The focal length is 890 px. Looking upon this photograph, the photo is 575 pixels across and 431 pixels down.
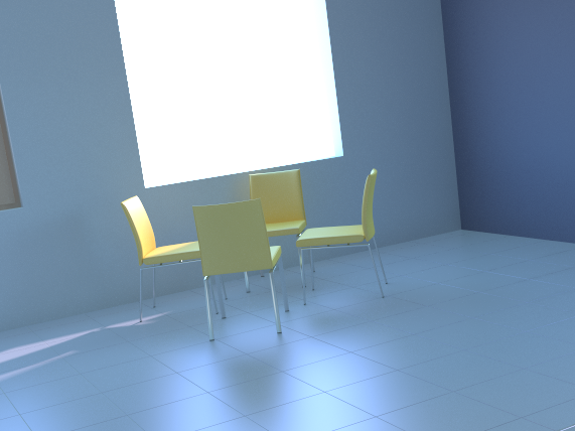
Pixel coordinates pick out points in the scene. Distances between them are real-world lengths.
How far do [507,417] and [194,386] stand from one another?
1430 mm

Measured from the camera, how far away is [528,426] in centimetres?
293

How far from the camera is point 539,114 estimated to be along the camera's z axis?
5945mm

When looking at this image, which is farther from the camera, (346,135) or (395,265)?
(346,135)

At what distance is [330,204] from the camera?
21.0 feet

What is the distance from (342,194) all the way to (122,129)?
65.2 inches

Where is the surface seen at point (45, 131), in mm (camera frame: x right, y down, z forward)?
(-1450, -500, 5493)

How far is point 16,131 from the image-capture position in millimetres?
5419

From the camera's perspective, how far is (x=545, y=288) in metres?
4.75

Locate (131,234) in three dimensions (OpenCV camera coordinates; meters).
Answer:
(-0.99, 0.12, 5.76)

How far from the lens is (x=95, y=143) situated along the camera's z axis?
5629 millimetres

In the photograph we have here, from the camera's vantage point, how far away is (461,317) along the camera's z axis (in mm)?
4386

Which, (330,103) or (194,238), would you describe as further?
(330,103)

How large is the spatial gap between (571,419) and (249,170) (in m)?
3.57

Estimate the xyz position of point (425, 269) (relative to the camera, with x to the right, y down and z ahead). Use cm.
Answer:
(88, 34, 563)

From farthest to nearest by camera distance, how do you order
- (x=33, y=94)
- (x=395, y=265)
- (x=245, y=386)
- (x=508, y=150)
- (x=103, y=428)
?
(x=508, y=150) → (x=395, y=265) → (x=33, y=94) → (x=245, y=386) → (x=103, y=428)

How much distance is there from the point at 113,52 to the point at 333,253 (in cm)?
205

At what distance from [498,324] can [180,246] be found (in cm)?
207

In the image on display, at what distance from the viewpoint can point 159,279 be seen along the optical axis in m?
5.86

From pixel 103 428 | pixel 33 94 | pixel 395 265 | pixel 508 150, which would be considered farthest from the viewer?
pixel 508 150

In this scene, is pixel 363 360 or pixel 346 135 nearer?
pixel 363 360

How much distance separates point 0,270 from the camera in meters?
5.42

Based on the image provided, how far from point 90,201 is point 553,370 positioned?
323 centimetres
